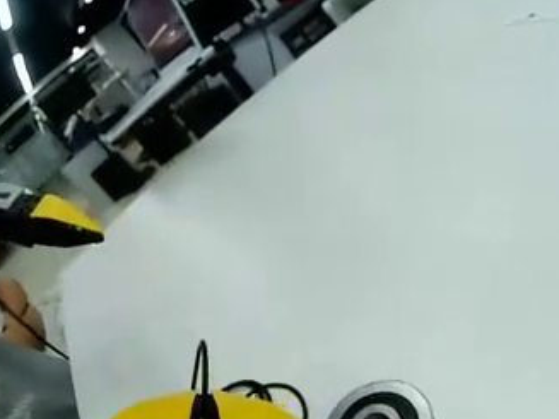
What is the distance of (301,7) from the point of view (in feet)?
5.765

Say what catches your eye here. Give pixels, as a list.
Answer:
- ring [200,368]

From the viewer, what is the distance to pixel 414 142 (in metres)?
0.263

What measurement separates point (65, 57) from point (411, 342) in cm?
481.5

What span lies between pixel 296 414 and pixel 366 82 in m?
0.360

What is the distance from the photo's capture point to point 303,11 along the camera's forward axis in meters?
1.770

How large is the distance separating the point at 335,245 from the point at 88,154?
3469mm

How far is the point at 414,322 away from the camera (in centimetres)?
15.6

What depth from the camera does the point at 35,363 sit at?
0.866 feet

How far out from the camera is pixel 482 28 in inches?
13.67

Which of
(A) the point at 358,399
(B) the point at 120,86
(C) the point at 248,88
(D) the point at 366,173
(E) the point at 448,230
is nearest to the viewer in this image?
(A) the point at 358,399

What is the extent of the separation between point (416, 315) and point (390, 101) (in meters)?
0.236

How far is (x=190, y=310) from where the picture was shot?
250mm

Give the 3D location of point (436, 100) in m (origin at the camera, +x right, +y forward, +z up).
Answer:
(0.144, 0.291, 0.095)

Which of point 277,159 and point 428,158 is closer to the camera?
point 428,158

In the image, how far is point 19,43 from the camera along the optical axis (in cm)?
283.1

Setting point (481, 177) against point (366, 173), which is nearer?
point (481, 177)

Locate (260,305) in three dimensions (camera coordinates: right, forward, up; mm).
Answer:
(-11, 219, -59)
